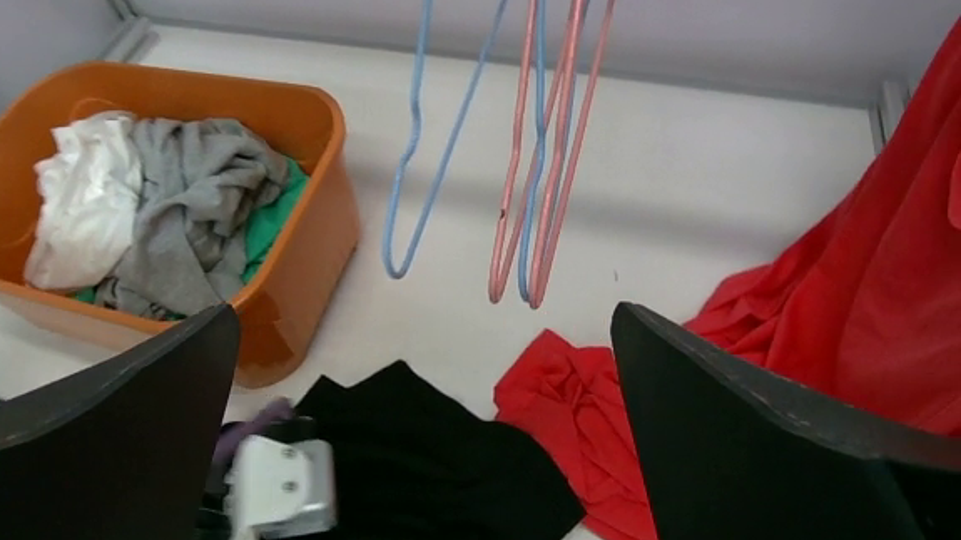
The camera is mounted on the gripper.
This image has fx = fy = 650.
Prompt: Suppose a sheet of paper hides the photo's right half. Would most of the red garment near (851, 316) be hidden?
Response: Yes.

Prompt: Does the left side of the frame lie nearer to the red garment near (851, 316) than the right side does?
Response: No.

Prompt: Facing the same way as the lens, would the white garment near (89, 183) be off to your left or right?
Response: Left.

